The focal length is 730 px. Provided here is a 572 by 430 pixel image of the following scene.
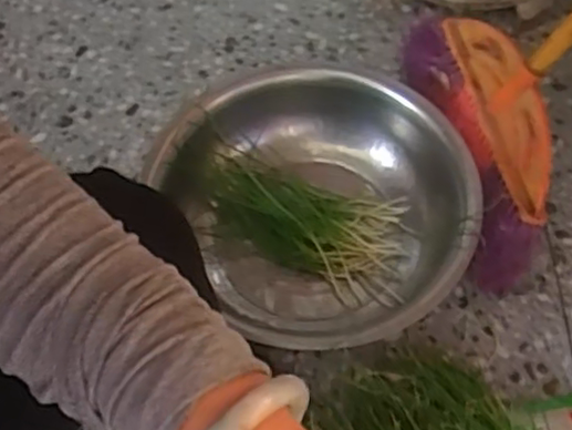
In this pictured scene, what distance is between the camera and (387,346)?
75.5 centimetres

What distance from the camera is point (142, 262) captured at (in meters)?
0.302

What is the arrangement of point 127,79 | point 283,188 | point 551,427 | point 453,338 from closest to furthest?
point 551,427
point 453,338
point 283,188
point 127,79

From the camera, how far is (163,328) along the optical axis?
0.904ft

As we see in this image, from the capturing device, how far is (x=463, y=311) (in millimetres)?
769

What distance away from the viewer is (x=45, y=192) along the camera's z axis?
11.85 inches

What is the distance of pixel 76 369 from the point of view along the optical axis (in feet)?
0.902

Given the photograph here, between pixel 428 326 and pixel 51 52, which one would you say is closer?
pixel 428 326

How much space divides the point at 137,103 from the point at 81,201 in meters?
0.640

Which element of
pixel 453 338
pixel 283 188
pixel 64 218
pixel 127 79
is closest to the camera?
pixel 64 218

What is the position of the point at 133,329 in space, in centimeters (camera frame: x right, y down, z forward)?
(-5.7, 4.3, 27.2)

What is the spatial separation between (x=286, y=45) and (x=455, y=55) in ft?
0.782

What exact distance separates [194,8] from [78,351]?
31.16 inches

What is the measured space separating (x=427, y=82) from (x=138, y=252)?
0.614 m

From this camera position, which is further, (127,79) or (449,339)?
(127,79)

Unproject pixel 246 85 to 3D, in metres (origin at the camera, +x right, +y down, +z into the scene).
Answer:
(-0.044, -0.143, 0.808)

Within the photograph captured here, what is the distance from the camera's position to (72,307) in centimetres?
28.0

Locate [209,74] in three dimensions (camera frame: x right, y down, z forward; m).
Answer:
(-0.098, -0.181, 0.938)

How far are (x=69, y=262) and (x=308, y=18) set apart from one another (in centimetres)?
74.4

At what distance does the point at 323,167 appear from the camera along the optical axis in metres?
0.851

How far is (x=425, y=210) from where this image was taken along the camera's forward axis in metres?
0.794

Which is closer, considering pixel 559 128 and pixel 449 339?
pixel 449 339

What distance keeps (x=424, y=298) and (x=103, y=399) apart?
0.441 meters
